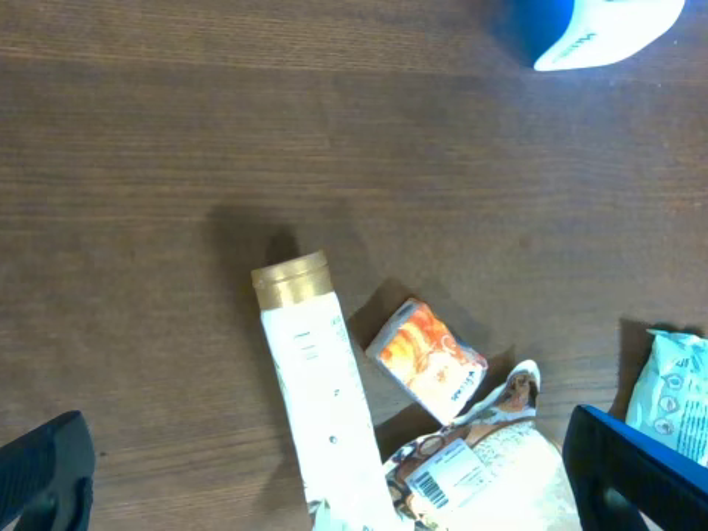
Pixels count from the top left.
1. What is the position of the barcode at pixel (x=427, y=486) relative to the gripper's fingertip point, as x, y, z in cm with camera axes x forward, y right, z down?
22.4, 6.4, 11.3
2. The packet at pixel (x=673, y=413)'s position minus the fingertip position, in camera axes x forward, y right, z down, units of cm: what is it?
27.8, 27.0, 8.3
